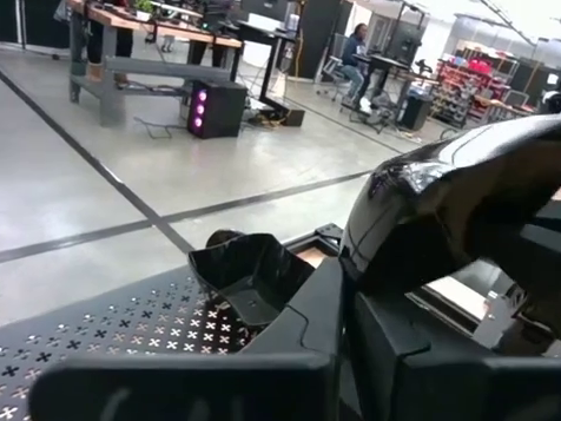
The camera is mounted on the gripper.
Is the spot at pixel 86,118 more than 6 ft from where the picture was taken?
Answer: yes
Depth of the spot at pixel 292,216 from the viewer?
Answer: 8.9 ft
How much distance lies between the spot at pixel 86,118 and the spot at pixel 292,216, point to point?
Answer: 6.5 ft
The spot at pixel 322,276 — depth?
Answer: 0.3 ft
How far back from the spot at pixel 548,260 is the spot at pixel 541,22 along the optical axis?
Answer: 14.3 ft
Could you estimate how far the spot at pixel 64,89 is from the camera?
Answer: 12.4 ft
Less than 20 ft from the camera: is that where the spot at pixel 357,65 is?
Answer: yes
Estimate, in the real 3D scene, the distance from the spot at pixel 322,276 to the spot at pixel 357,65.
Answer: 18.0 ft
